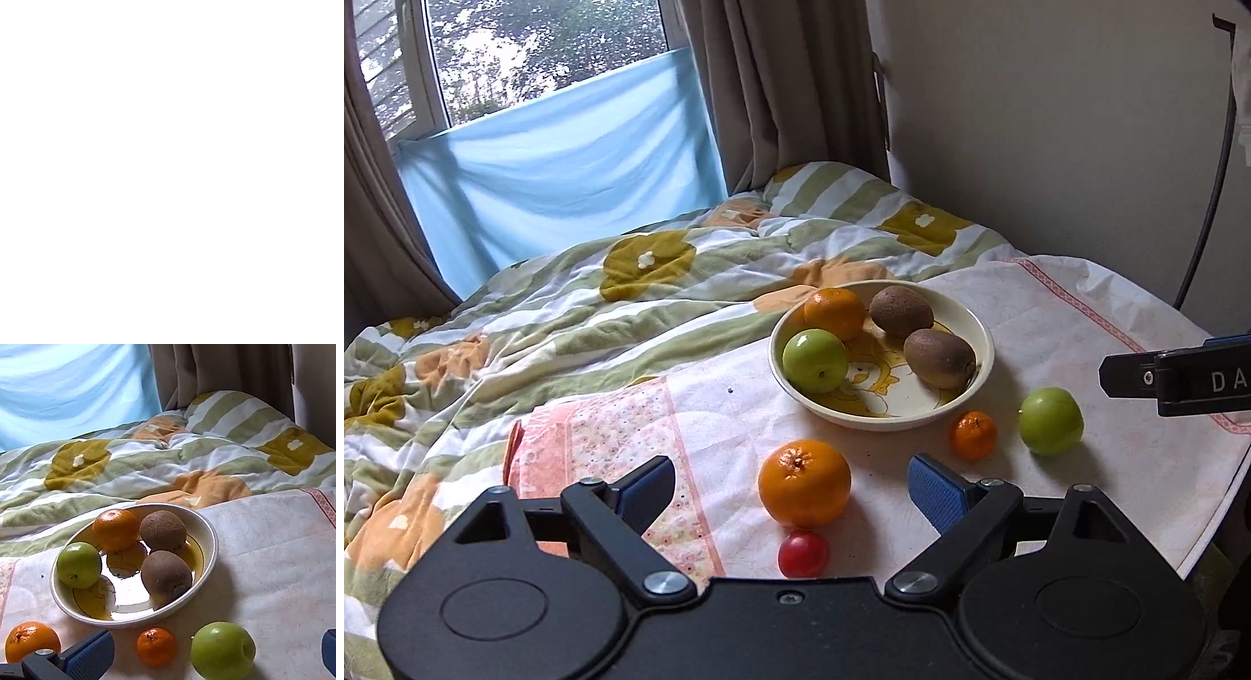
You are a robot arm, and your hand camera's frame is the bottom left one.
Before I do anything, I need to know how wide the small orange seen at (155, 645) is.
3.8cm
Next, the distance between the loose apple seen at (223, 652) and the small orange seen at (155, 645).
6.6cm
